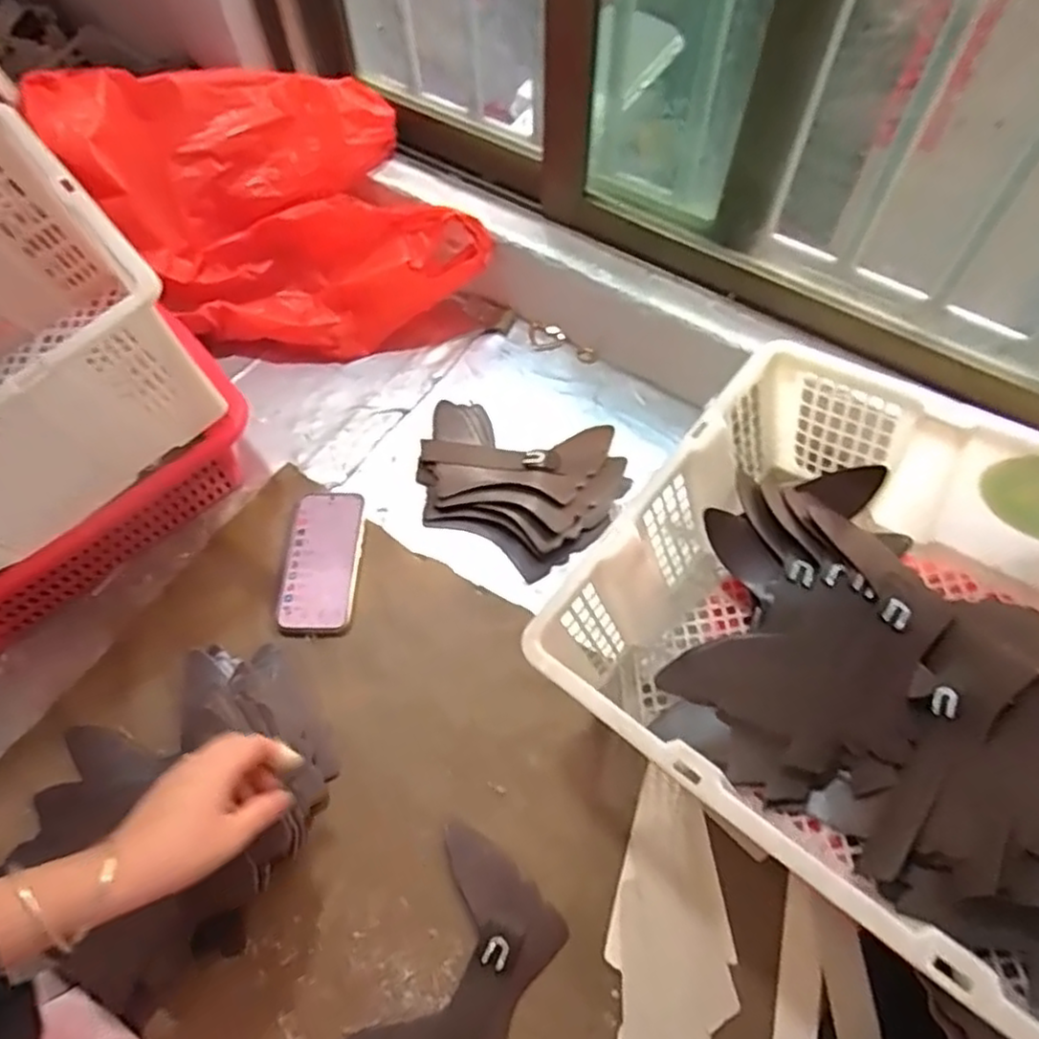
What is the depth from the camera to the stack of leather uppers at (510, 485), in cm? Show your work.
Edges: (417, 480), (631, 481)
Physical size parallel to the image plane ≈ 23.6 cm
Size in the image = sqrt((631 - 417)^2 + (481 - 480)^2) = 214 px
Focal length ≈ 700 px
Depth = focal length * physical size / size in the image = 700 * 23.6 / 214 = 77.2 cm
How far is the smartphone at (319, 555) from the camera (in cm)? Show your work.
Edges: (333, 491), (310, 636)
Physical size parallel to the image plane ≈ 15.3 cm
Size in the image = sqrt((333 - 310)^2 + (636 - 491)^2) = 147 px
Depth = focal length * physical size / size in the image = 700 * 15.3 / 147 = 72.9 cm
